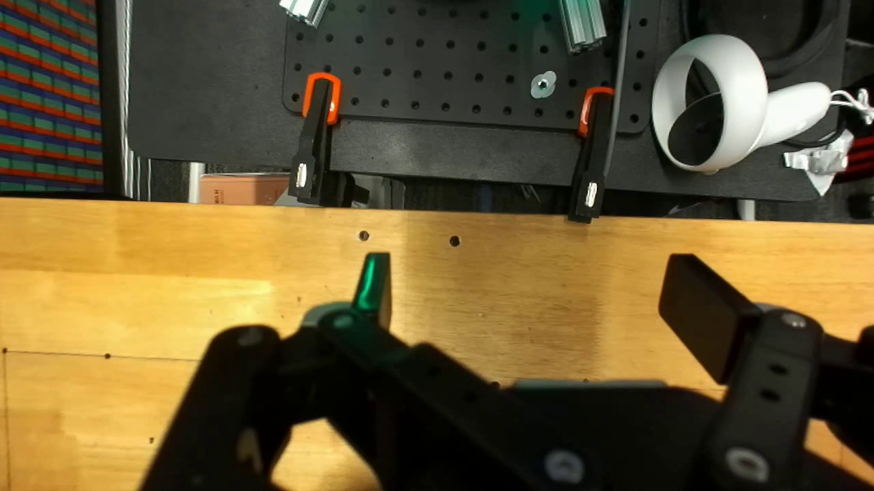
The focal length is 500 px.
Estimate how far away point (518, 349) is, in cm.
44.4
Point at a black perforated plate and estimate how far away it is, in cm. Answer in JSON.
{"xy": [435, 60], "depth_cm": 42.9}
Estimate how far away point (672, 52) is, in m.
0.416
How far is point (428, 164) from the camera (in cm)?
44.1
